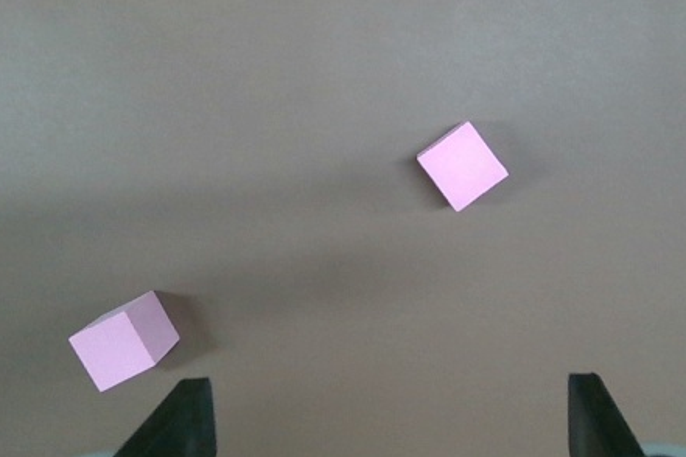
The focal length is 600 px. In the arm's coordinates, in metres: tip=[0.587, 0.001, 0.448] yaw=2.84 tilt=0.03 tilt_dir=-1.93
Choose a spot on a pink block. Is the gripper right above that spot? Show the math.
Pink block: pixel (462, 165)
Going straight down, the gripper lands at: (417, 186)
Gap right in the picture ≈ 0.043 m
Gap up in the picture ≈ 0.025 m
Picture right, in the arm's axes = (cos(yaw), sin(yaw)) = (cos(2.84), sin(2.84)) = (-0.955, 0.297)
Picture up, in the arm's axes = (-sin(yaw), cos(yaw)) = (-0.297, -0.955)
Move = gap right · picture right + gap up · picture up = 0.043 · (-0.955, 0.297) + 0.025 · (-0.297, -0.955) = (-0.048, -0.011) m
Goal = tip + move = (0.587, 0.001) + (-0.048, -0.011) = (0.539, -0.010) m
Length of the move = √((-0.048)² + (-0.011)²) = 0.049 m
Lined up (within 0.02 m)? 0.049 ≥ 0.02, so no
